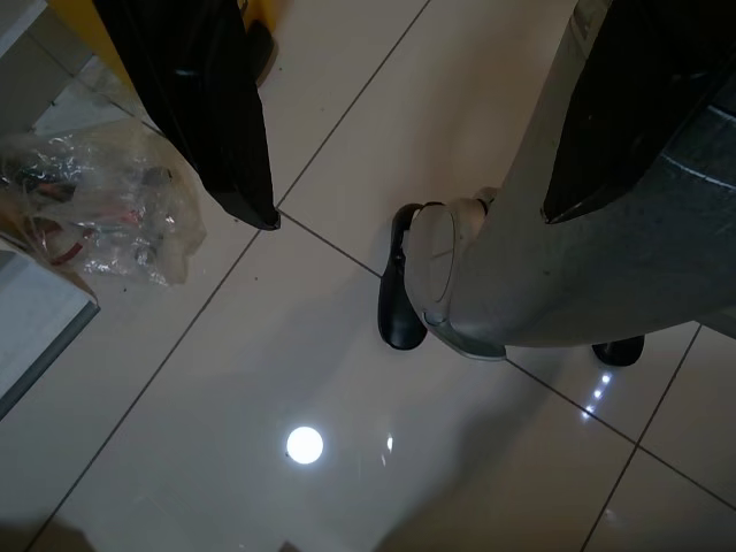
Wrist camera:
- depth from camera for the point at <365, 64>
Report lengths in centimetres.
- 62.1 centimetres
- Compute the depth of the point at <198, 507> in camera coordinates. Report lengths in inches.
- 21.4 inches
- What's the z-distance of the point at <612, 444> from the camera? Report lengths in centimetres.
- 58.1 centimetres
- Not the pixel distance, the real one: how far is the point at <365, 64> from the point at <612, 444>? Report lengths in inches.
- 23.6 inches
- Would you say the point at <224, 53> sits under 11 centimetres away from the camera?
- yep
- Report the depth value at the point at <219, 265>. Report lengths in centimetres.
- 57.1 centimetres
